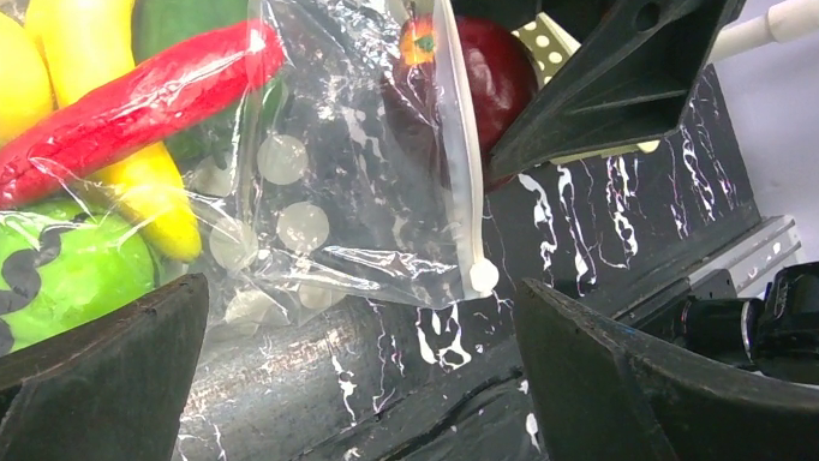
Operator: After giving the photo a quarter turn to the right, is the gripper above or below the red chili at 201,75?
Robot: below
Operator: Would a rule saying the gripper must be to the right of the red chili at 201,75, in the camera's view, be satisfied?
Robot: yes
